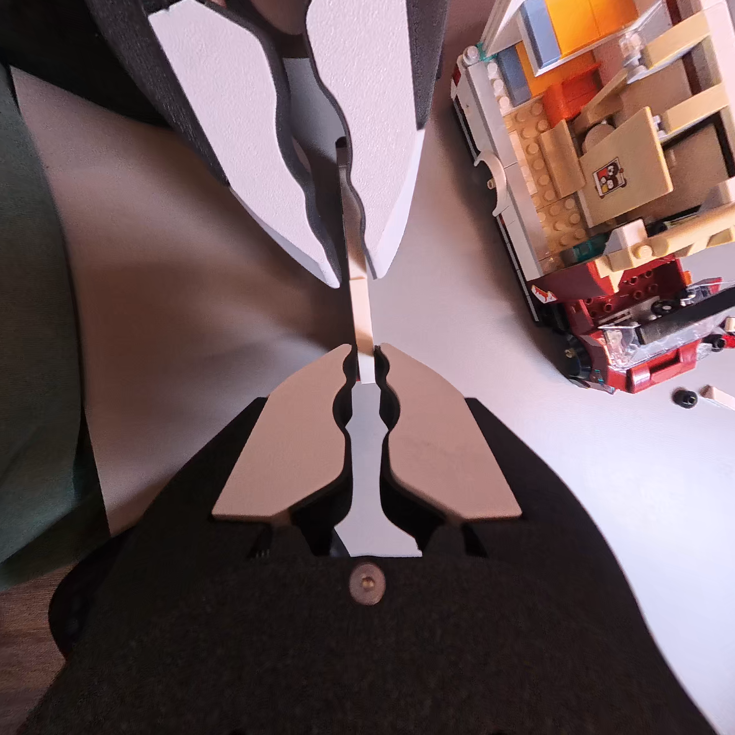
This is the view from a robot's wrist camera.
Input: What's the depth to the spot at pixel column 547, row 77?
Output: About 14.5 cm.
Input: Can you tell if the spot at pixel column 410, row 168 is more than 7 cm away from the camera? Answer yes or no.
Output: Yes.
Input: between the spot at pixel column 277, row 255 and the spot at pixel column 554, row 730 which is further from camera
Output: The spot at pixel column 277, row 255 is deeper.
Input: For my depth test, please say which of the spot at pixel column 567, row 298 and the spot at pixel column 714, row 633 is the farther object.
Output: I'd go with the spot at pixel column 714, row 633.
